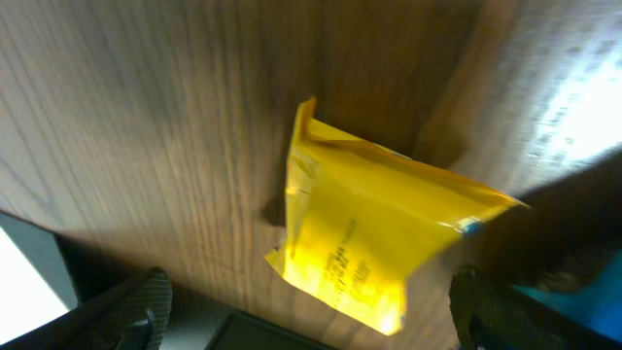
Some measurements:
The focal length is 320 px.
> which one is more distant the spot at pixel x=90, y=217 or the spot at pixel x=468, y=70
the spot at pixel x=90, y=217
> Between the spot at pixel x=235, y=274 and the spot at pixel x=519, y=194, which is at greater depth?
the spot at pixel x=235, y=274
> What's the camera's distance to the spot at pixel x=458, y=68? Use millimeters.
82 mm
> Measure the spot at pixel x=431, y=64 to the spot at pixel x=90, y=217, straight line. Use millimeters.
229 mm
